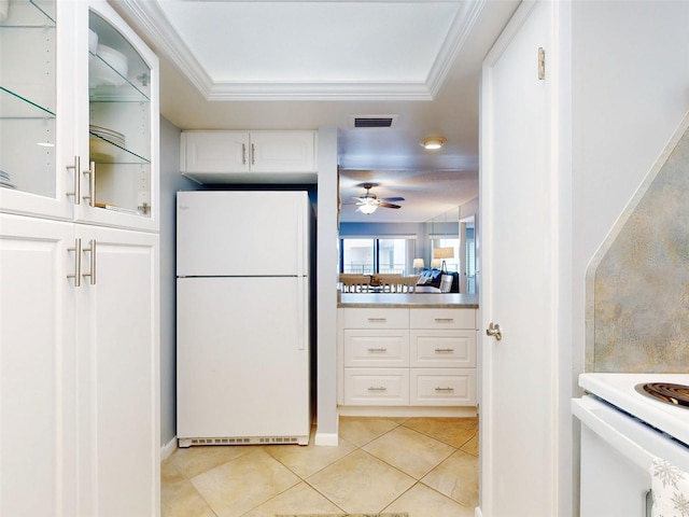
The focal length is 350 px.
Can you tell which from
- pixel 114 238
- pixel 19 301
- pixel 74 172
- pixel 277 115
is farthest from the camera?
pixel 277 115

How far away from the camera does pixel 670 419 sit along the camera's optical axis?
67 cm

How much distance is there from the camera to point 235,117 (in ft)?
7.24

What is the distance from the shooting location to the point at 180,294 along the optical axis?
2248 millimetres

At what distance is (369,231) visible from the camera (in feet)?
36.0

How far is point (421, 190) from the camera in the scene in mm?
5770

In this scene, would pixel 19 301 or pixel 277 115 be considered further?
pixel 277 115

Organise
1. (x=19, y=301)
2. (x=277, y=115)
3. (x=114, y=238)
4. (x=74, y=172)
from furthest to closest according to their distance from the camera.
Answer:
(x=277, y=115)
(x=114, y=238)
(x=74, y=172)
(x=19, y=301)

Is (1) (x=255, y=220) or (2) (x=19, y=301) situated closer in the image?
(2) (x=19, y=301)

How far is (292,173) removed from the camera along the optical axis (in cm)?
244

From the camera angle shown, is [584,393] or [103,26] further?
[103,26]

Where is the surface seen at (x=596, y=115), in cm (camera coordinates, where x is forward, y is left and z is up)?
(93, -67, 38)

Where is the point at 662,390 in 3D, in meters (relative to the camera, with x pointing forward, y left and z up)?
(0.80, -0.73, -0.30)

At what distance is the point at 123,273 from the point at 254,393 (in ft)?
4.44

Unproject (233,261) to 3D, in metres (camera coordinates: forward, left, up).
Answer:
(2.25, 0.72, -0.02)

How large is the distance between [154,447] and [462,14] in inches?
83.4

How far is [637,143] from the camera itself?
0.93 meters

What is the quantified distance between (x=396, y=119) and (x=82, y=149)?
1.71 metres

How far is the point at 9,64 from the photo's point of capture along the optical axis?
2.94ft

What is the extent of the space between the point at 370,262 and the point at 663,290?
35.3 ft

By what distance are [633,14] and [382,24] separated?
3.05 feet

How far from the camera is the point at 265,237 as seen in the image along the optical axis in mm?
2248

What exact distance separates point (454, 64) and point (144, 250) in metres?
1.57
